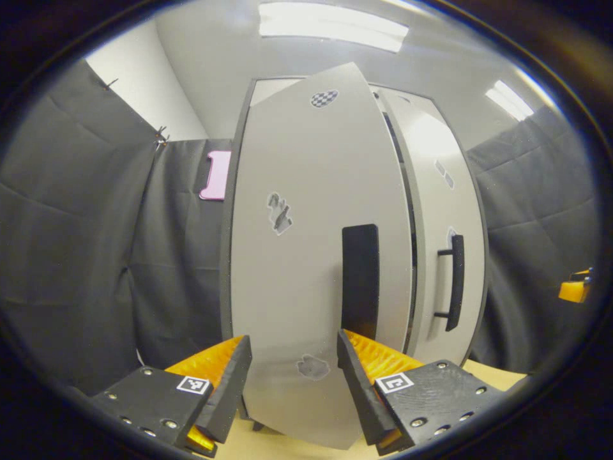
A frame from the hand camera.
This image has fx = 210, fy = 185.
Between the spot at pixel 231,121 and the spot at pixel 205,186, how far is it in metres?
Just about 2.035 m.
Between the spot at pixel 196,190 and the spot at pixel 196,129, how far is it in metres?
Just about 1.858 m.
Between the spot at pixel 145,305 and the spot at pixel 160,211, how far is it in metres?
Just about 0.574 m.
What depth does the camera see the spot at pixel 205,186 at in metres?
The camera is 1.016 m from the spot at pixel 205,186.
